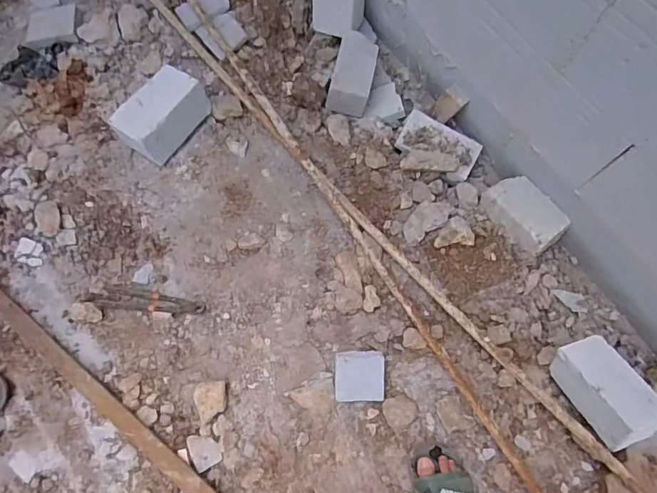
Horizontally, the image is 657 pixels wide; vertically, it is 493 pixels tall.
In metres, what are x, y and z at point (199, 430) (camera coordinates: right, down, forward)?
(-0.266, 0.379, 0.950)

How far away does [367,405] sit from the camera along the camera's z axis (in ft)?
3.23

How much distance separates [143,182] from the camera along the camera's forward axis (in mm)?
1112

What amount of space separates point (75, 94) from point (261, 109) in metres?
0.50

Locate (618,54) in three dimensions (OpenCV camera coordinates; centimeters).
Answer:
(46.6, -30.8, 74.2)

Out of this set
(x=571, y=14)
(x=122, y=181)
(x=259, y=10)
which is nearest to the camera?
(x=571, y=14)

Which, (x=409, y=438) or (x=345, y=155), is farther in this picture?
(x=345, y=155)

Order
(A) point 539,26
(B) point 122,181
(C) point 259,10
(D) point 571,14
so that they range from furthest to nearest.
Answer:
(C) point 259,10 > (B) point 122,181 > (A) point 539,26 > (D) point 571,14

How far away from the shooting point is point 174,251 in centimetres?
108.1

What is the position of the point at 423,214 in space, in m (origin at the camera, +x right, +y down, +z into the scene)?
(0.226, -0.075, 1.099)

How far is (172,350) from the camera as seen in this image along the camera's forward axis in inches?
39.75

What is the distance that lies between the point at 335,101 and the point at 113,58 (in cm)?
62.4

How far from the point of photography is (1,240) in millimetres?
1041

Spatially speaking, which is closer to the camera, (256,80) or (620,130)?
(620,130)

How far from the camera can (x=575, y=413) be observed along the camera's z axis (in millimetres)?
1014

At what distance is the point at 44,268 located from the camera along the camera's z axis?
1030 mm

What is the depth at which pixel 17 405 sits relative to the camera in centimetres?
93.8

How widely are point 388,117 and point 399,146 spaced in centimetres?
11.4

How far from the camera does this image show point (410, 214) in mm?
1132

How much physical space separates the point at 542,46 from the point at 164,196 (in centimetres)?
86.9

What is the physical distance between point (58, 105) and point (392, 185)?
88.4 cm

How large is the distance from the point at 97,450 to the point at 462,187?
1012mm

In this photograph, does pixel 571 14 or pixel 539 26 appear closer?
pixel 571 14
